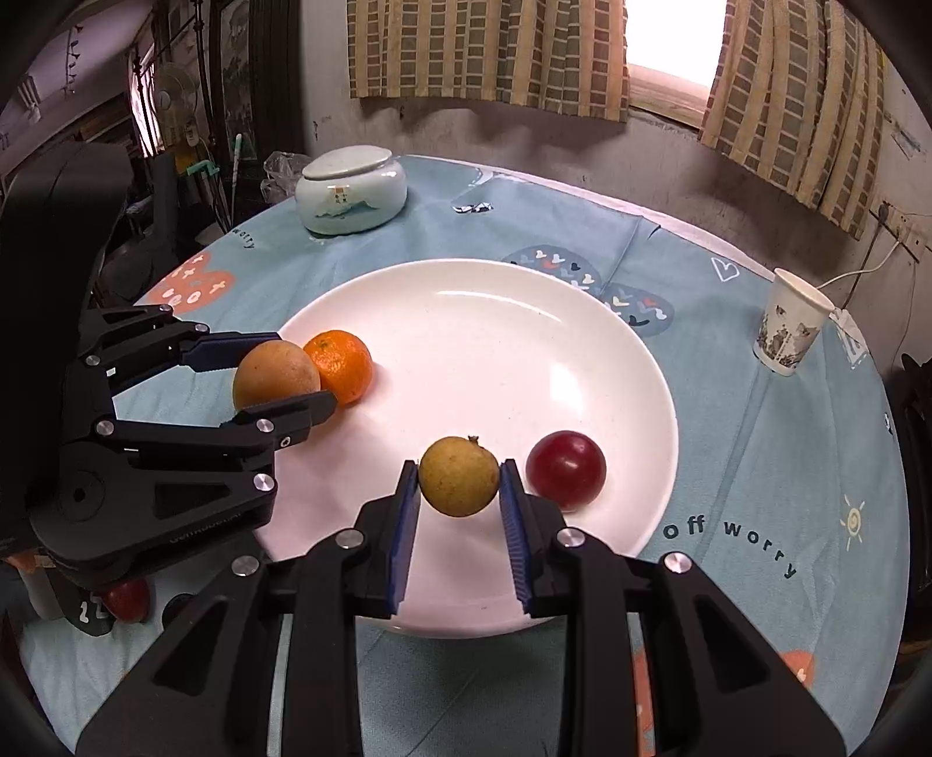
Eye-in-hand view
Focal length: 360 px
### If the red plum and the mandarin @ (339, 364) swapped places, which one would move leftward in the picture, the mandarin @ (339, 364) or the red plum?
the red plum

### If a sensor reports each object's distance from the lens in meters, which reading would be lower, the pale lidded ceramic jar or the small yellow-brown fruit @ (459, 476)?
the small yellow-brown fruit

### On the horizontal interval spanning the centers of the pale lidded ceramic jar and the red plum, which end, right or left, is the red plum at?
right

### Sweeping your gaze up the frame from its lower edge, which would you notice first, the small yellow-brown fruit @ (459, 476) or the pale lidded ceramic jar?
the small yellow-brown fruit

